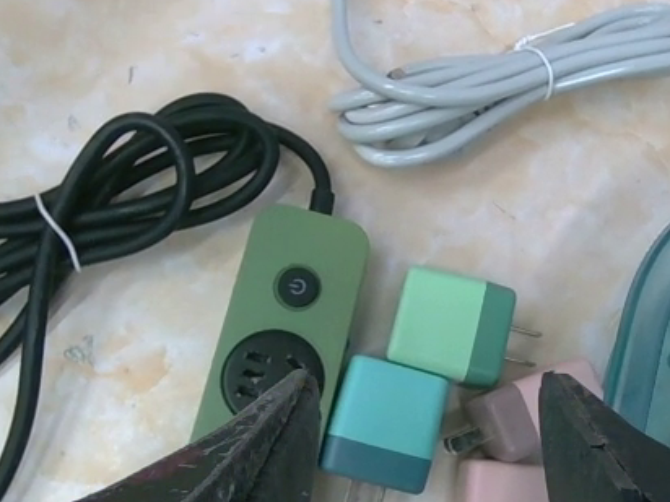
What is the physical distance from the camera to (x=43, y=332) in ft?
0.892

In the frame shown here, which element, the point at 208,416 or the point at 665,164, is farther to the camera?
the point at 665,164

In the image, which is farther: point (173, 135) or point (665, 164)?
point (665, 164)

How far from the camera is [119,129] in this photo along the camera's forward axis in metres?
0.270

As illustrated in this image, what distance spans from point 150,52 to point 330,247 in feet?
0.404

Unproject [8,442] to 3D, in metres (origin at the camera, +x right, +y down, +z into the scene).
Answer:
(-0.115, 0.069, 0.269)

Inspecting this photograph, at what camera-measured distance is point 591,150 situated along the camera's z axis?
32.0 centimetres

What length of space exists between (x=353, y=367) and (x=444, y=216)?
0.275 ft

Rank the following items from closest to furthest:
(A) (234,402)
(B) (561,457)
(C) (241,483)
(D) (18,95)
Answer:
(C) (241,483) < (B) (561,457) < (A) (234,402) < (D) (18,95)

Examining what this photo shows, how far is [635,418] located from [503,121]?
5.48 inches

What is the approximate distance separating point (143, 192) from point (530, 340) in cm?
17.3

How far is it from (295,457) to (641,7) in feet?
0.952

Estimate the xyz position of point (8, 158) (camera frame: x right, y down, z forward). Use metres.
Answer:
(-0.129, -0.037, 0.310)

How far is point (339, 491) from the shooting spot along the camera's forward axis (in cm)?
27.8

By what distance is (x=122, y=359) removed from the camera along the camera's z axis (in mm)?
291

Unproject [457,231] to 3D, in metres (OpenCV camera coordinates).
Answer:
(0.055, -0.009, 0.308)

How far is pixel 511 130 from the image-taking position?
32.1 cm

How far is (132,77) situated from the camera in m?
0.320

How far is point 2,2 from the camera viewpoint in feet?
1.069

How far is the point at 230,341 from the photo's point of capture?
0.266m

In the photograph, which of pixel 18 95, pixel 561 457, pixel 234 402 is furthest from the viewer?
pixel 18 95

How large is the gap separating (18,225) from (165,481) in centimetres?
21.4

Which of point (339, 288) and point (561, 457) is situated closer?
point (561, 457)
